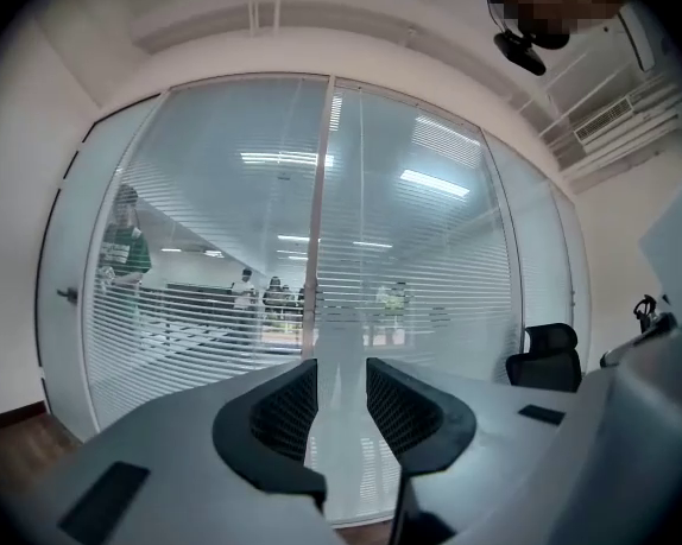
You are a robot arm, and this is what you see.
> What's the range from the camera to the blinds seen at (210, 317) in centimetres? Round it. (Use "n/a" if it's out of view.)
From where the picture was taken, the blinds seen at (210, 317) are about 47 centimeters away.
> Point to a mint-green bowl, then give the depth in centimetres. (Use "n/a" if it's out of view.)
n/a
> Find a vertical frame post. Give the pixel, then the depth in centimetres. (Use "n/a" if it's out of view.)
(316, 197), 57 centimeters
> Could you check if point (420, 114) is closer to the camera than 30 centimeters? True or false?
False
